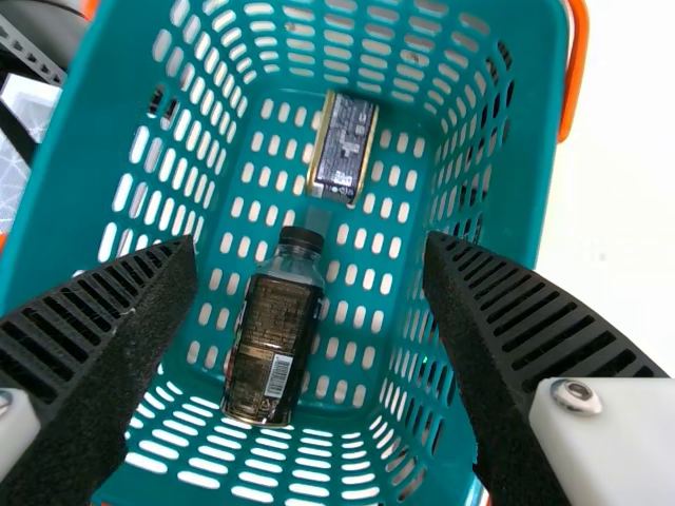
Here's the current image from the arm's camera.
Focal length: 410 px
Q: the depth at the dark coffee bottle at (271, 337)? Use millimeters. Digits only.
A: 331
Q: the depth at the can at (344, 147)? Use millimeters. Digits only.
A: 377
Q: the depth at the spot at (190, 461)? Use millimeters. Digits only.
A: 272
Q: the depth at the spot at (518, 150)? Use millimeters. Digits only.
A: 242
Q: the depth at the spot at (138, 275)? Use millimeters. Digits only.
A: 109
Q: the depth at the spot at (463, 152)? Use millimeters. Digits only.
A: 337
